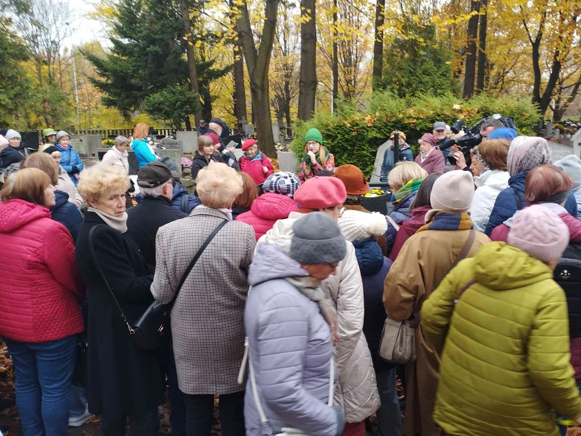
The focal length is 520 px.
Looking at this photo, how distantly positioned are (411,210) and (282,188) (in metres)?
1.00

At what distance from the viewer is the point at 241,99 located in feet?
88.7

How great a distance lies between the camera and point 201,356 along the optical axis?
3.01 metres

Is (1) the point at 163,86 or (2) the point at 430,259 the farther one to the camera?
(1) the point at 163,86

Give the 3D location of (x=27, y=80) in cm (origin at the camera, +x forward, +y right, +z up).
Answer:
(1773, -913, 478)

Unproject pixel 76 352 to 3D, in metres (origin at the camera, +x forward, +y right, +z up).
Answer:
(3.69, -1.54, -0.97)

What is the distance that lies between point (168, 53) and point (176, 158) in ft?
40.7

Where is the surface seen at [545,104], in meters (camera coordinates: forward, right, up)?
(23.24, 11.22, 4.99)

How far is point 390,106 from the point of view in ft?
38.6

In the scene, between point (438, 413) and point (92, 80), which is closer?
point (438, 413)

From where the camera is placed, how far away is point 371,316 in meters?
3.40

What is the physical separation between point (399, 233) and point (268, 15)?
10.6 meters

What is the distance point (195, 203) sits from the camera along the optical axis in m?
4.89

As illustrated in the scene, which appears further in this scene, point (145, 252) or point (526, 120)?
point (526, 120)

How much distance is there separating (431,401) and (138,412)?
1.86 metres

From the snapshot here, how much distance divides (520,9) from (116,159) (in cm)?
1895

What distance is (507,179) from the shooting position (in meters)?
4.21

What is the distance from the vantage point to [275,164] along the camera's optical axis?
536 inches

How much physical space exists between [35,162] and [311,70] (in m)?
11.6

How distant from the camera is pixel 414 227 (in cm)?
363

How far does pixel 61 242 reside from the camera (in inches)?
130

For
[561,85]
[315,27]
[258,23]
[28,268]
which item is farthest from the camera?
[561,85]

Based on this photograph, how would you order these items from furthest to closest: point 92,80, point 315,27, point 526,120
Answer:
point 92,80, point 315,27, point 526,120
